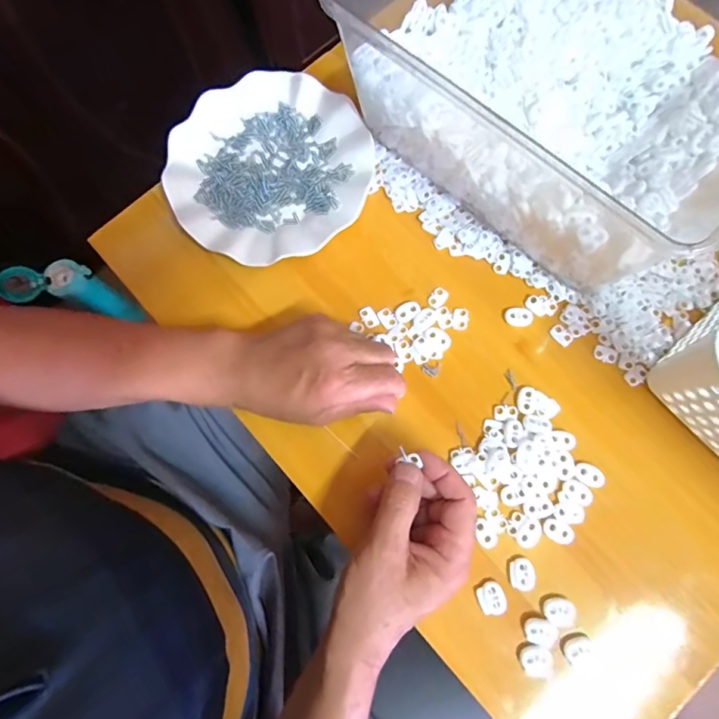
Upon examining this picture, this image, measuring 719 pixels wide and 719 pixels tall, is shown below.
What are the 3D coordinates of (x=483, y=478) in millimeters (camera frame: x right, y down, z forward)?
(98, 94, 373)

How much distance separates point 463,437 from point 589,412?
106 millimetres

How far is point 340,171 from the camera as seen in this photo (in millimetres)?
430

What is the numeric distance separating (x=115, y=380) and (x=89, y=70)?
0.542 meters

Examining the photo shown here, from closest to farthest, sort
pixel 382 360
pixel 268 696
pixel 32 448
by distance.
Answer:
pixel 382 360
pixel 268 696
pixel 32 448

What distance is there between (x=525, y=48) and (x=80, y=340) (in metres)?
0.431

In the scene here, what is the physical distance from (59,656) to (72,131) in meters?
0.715

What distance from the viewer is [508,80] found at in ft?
1.316

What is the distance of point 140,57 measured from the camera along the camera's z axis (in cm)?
66.4

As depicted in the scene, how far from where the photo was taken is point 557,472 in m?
0.369

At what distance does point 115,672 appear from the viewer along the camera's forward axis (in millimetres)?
259

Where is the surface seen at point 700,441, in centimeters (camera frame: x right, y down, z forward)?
(26.7, 6.4, 37.1)

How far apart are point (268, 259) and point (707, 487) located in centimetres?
40.0

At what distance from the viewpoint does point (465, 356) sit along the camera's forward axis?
39.7 cm

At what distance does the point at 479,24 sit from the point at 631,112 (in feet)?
0.504

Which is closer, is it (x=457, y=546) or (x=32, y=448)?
(x=457, y=546)

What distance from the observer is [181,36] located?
67.4 centimetres

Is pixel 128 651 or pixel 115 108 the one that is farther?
pixel 115 108

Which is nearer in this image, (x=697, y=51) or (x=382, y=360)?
(x=382, y=360)

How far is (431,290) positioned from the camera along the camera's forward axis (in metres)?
0.415

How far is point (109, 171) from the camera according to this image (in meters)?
0.765

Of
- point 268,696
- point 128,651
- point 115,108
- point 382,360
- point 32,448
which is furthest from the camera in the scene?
point 115,108

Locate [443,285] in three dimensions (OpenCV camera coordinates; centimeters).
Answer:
(7.4, -6.4, 41.4)
